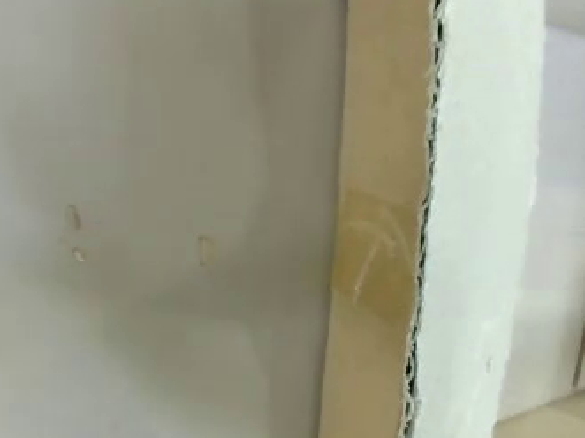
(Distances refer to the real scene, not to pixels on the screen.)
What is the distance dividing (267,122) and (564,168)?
204mm

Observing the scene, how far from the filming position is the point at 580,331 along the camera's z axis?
0.41 metres

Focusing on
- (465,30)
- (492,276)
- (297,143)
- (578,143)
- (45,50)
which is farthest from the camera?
(578,143)

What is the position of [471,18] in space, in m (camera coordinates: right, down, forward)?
(0.032, -0.036, 0.109)

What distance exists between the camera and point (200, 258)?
0.842 feet

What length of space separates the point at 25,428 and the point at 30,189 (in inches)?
3.79

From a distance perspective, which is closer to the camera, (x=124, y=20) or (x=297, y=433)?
(x=124, y=20)

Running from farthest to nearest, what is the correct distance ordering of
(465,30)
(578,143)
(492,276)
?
1. (578,143)
2. (492,276)
3. (465,30)

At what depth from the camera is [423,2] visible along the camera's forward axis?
22.6 cm

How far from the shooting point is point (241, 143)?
25.6cm

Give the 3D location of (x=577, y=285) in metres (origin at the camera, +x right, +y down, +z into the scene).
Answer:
(0.190, 0.039, 0.399)

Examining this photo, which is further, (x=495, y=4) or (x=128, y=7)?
(x=128, y=7)

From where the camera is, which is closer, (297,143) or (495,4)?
(495,4)

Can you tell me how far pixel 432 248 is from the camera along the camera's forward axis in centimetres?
10.8

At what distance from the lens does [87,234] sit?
23.0cm

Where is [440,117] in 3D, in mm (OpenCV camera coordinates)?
(25, -17, 104)

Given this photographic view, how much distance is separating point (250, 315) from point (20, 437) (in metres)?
0.11

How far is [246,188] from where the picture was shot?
0.26m

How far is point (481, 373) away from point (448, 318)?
0.04 metres

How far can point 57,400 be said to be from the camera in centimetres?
23.5

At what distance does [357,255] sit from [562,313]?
0.20m

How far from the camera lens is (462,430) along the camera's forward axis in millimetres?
139
